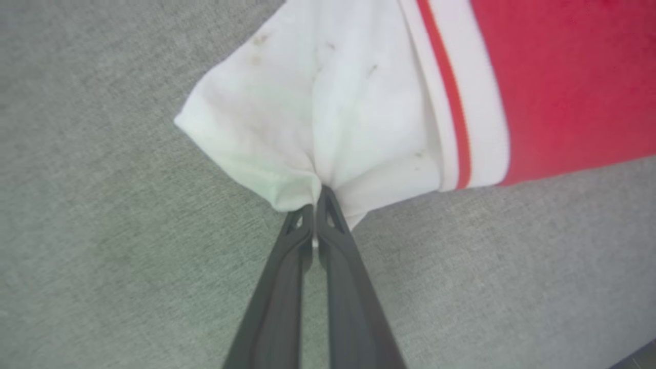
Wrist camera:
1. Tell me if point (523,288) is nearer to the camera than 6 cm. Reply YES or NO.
NO
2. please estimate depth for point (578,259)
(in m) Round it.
0.11 m
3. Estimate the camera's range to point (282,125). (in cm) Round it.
9 cm
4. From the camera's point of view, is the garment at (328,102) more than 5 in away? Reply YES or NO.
NO
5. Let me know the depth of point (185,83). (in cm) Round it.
9 cm
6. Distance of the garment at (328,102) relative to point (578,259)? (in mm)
139 mm
